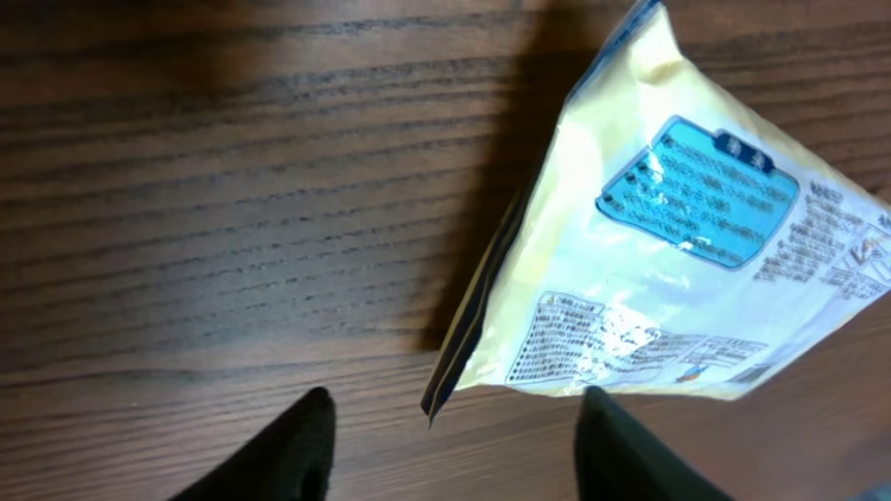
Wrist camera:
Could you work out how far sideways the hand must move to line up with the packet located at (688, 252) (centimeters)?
7.5 cm right.
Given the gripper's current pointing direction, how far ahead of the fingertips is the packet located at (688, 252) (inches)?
2.1 in.
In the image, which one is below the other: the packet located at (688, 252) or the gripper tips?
The gripper tips.
